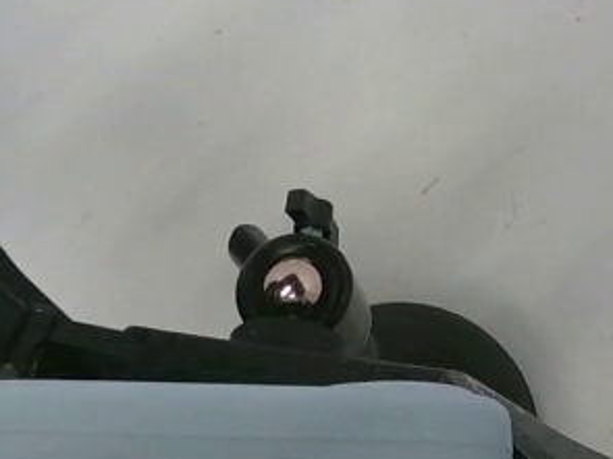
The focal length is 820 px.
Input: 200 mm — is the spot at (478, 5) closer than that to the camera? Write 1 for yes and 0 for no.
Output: 0
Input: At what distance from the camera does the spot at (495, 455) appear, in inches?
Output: roughly 4.1 in
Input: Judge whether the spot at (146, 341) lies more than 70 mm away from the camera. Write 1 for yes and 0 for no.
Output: 1
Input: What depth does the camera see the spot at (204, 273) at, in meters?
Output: roughly 0.394 m
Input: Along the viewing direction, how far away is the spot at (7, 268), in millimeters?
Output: roughly 171 mm
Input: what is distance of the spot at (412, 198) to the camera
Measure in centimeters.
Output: roughly 38.1 cm
